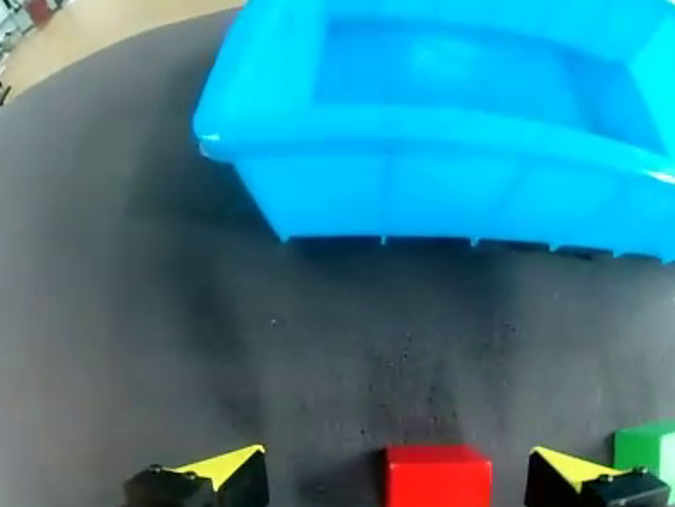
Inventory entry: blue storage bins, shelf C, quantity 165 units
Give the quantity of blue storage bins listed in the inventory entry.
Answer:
165 units
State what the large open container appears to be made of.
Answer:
It appears to be made of molded plastic.
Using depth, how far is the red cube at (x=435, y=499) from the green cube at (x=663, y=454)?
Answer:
3.3 inches
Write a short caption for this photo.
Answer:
Gripper near colored blocks and a blue bin
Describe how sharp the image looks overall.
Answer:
Somewhat soft and slightly blurry
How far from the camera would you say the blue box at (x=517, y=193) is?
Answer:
3.6 inches
